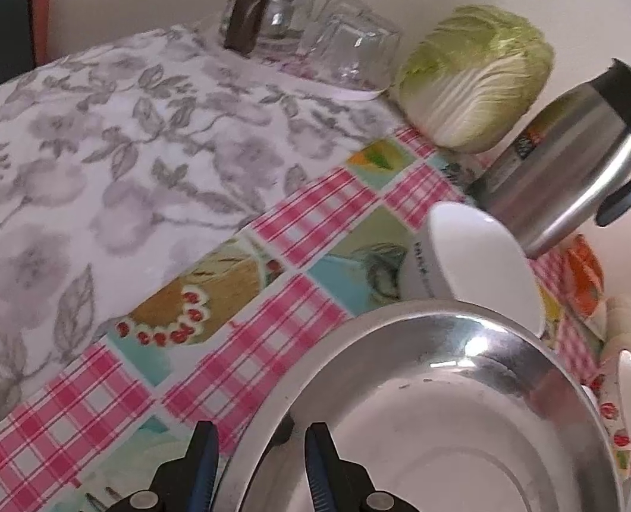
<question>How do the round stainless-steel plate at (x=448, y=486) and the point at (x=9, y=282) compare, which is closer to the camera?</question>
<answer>the round stainless-steel plate at (x=448, y=486)</answer>
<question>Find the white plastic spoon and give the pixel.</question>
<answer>no white plastic spoon visible</answer>
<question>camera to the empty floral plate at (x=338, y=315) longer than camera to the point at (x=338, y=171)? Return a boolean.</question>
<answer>no empty floral plate in view</answer>
